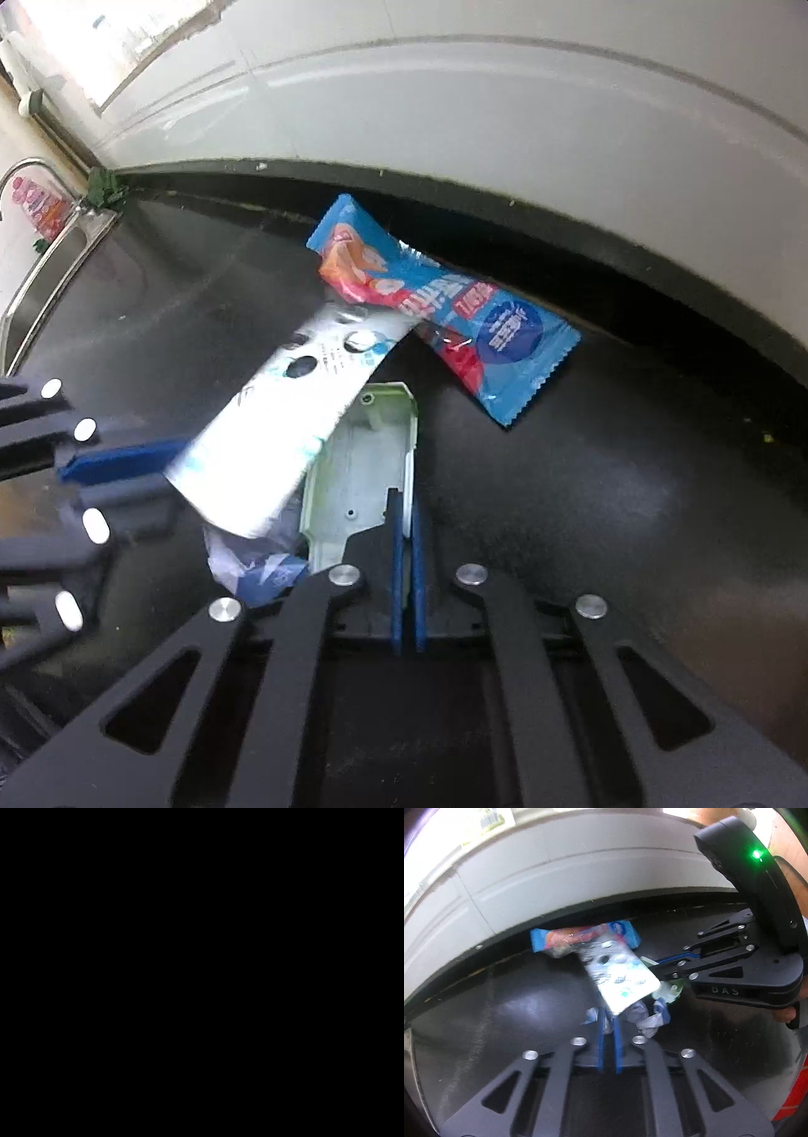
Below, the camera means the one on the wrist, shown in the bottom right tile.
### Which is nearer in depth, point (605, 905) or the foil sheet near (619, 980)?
The foil sheet near (619, 980)

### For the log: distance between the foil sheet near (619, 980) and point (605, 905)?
12 cm

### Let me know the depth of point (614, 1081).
13 cm

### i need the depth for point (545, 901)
18 cm

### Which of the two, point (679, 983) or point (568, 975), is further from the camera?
Point (568, 975)

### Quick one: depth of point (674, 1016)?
16 cm

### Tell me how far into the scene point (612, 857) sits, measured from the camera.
16 cm

